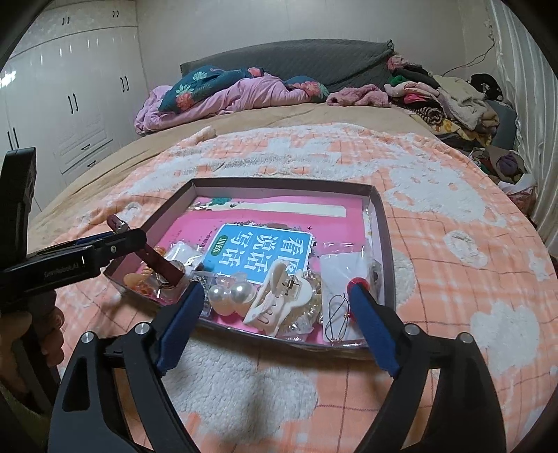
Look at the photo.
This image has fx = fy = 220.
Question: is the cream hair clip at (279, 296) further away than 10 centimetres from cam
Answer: Yes

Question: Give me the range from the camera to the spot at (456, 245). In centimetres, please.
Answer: Approx. 21.1 centimetres

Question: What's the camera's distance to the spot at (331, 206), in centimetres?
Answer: Approx. 30.5 centimetres

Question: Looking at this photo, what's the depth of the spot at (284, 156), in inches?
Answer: Approx. 19.0 inches

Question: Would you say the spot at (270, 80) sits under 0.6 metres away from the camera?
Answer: No

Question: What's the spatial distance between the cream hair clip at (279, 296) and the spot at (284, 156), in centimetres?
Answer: Approx. 38.9 centimetres

